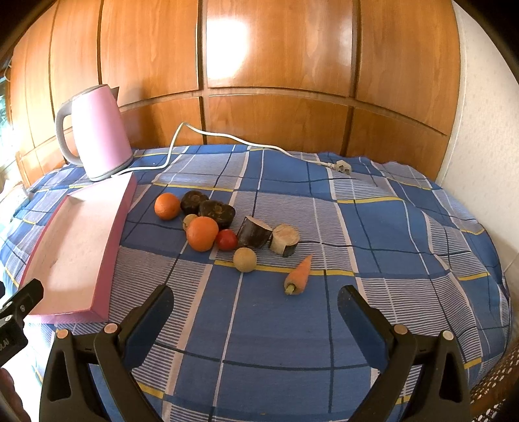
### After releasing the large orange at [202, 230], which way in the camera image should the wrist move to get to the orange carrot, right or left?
Right.

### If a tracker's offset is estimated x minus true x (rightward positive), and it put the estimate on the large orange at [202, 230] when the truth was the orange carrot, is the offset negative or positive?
Negative.

